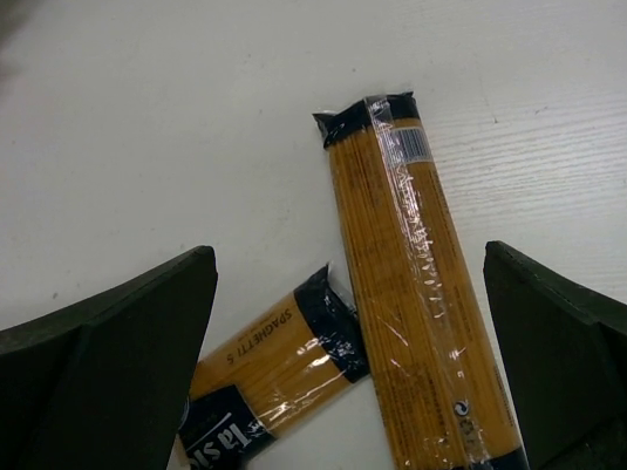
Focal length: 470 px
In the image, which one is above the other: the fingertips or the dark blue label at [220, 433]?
The fingertips.
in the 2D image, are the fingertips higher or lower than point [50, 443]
Higher.
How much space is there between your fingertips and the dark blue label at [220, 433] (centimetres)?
22.8 centimetres.
